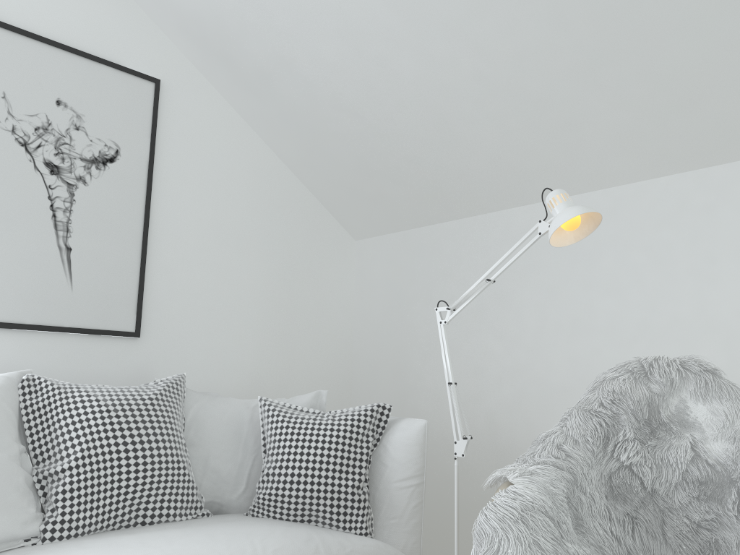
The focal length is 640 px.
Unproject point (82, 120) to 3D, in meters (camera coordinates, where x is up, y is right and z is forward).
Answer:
(0.59, -1.09, 2.43)

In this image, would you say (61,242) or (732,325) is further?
(61,242)

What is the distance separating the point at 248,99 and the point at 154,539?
1.88 metres

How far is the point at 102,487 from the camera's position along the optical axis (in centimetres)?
175

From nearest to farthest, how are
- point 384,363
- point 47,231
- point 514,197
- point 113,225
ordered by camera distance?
point 47,231 < point 113,225 < point 514,197 < point 384,363

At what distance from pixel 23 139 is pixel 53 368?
0.82 m

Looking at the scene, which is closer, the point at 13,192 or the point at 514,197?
the point at 13,192

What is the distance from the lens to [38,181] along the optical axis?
2.29 metres

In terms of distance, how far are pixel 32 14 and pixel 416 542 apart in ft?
7.49

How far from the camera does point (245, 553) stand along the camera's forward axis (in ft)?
5.39

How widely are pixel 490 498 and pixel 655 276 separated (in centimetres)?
110

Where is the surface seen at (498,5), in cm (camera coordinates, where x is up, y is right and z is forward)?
(85, 40, 201)

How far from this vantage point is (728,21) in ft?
5.81

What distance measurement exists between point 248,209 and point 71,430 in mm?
1371

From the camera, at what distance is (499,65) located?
2.18 meters

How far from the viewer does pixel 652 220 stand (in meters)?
2.28

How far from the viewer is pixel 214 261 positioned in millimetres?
2775

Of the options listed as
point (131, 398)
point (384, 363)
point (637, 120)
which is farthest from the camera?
point (384, 363)

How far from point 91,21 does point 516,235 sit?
1.90 meters

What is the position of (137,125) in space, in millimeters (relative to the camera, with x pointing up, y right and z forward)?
(612, -935, 2580)

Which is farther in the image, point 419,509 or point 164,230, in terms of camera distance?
point 164,230

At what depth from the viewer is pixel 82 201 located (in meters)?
2.39

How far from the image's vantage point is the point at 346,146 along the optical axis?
2.82m
